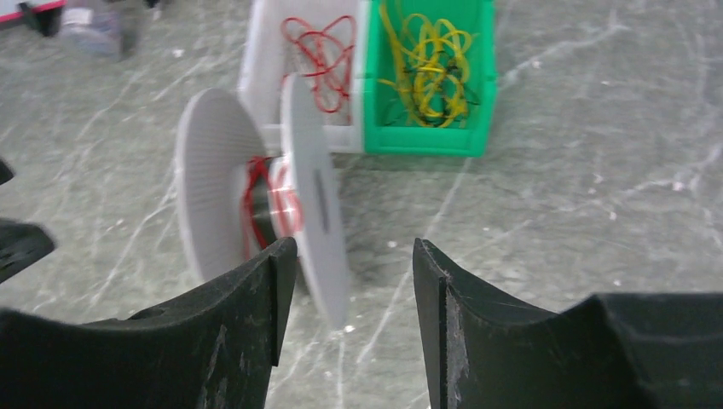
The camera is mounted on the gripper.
Input: How far off is point 403,204 from whoever took this picture (centimeters)? Number only.
Output: 39.6
Input: Estimate the true distance between point 240,181 and point 403,204. Use centimeters. Number only.
Output: 17.8
Input: For this image, is point 615,278 less than 20 centimeters away from the camera?
Output: no
